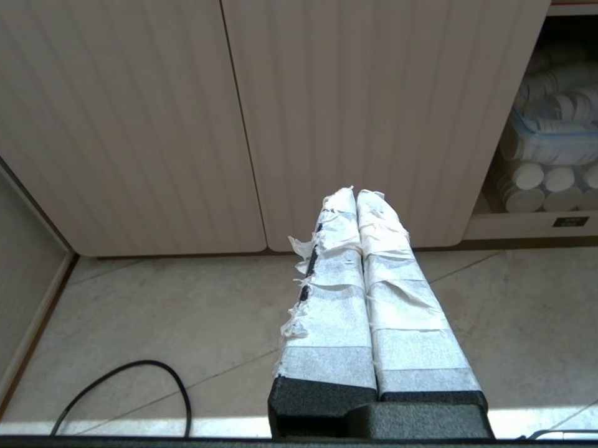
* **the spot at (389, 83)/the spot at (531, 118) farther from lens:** spot at (531, 118)
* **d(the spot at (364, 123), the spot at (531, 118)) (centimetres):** 36.8
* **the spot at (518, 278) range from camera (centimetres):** 87.5
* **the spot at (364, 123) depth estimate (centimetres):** 65.0
